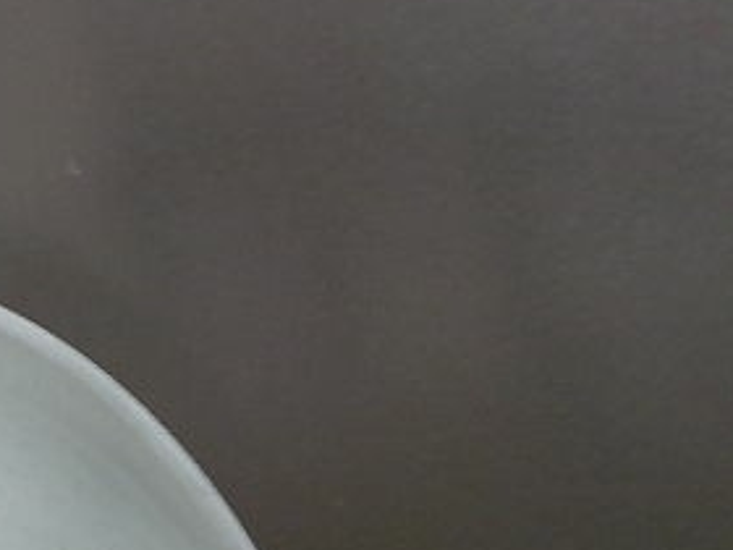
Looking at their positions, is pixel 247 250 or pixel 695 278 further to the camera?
pixel 247 250

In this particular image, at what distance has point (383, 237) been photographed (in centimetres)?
23.5

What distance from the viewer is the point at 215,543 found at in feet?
0.649

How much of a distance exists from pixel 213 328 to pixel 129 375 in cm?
2.1

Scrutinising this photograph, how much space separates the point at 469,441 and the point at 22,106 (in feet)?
0.413

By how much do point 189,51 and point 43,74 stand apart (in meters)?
0.036

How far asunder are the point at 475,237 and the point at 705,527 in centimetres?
6.6

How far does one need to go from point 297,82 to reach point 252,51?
1.3cm

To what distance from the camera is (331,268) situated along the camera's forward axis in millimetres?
237

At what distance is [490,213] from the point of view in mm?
230

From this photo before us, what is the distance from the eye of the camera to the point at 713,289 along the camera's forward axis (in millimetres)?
216

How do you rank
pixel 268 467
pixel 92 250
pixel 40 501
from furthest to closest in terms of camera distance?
1. pixel 92 250
2. pixel 268 467
3. pixel 40 501

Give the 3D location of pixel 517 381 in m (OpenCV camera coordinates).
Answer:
(0.027, 0.019, 0.222)

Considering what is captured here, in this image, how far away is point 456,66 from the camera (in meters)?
0.239

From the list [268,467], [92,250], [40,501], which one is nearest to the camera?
[40,501]

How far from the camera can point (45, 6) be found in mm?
271

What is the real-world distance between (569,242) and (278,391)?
62 mm

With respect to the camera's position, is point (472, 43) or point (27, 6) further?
point (27, 6)

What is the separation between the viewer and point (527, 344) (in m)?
0.223

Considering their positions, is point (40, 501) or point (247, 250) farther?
point (247, 250)

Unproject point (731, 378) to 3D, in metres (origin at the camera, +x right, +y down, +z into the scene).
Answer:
(0.062, 0.018, 0.212)

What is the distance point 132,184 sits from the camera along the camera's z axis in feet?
0.834

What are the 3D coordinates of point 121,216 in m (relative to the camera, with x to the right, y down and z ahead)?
(-0.052, -0.013, 0.253)
